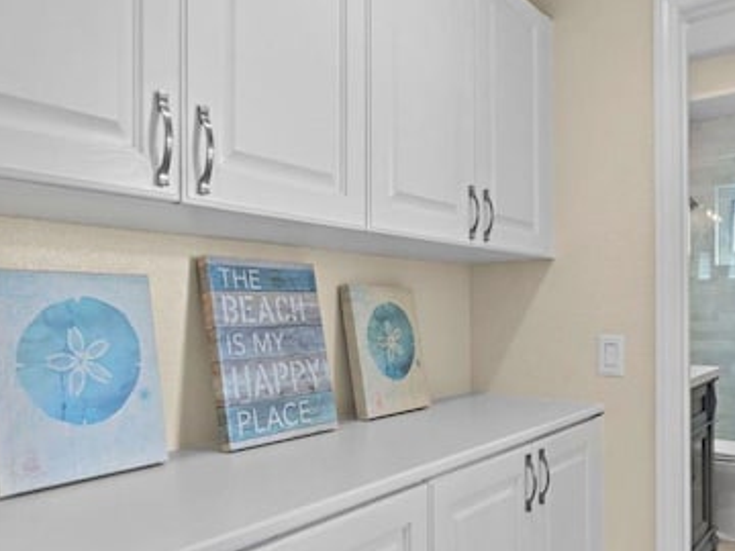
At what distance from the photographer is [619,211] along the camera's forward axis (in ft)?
6.42

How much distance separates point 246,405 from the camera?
55.3 inches

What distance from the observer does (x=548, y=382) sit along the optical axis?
2.07 meters

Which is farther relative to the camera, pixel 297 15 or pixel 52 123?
pixel 297 15

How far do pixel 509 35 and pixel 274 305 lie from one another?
111 cm

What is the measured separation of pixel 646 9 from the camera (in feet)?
6.39

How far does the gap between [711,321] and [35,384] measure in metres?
3.93

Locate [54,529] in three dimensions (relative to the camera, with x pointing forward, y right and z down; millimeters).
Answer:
(872, -426, 350)

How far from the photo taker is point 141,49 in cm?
104

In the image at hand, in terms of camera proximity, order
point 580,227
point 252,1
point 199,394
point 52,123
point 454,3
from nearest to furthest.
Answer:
point 52,123 < point 252,1 < point 199,394 < point 454,3 < point 580,227

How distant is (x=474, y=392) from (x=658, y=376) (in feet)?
2.14

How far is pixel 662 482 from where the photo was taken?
1.79 m

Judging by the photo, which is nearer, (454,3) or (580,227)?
(454,3)

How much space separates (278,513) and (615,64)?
1739mm

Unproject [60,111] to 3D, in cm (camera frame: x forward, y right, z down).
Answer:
(95, -43, -23)

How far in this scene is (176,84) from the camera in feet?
3.57

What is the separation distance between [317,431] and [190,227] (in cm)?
56

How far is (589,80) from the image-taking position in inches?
80.9

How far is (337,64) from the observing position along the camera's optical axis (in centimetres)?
139

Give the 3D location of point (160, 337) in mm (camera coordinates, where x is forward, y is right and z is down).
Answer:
(1365, -435, 136)

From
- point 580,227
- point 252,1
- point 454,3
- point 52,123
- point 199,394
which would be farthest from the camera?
point 580,227

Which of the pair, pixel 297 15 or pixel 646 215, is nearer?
pixel 297 15

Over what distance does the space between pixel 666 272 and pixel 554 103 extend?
27.2 inches
